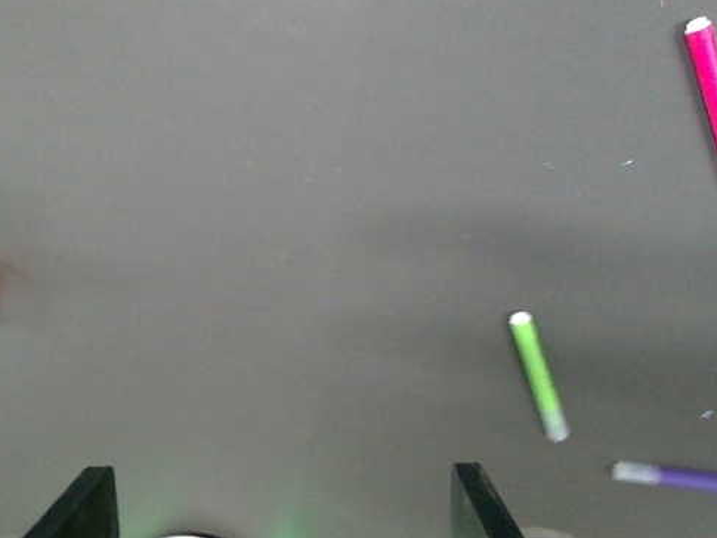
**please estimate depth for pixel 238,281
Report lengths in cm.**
50.3cm

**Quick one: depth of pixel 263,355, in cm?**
52.8cm

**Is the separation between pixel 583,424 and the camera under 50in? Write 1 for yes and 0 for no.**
1

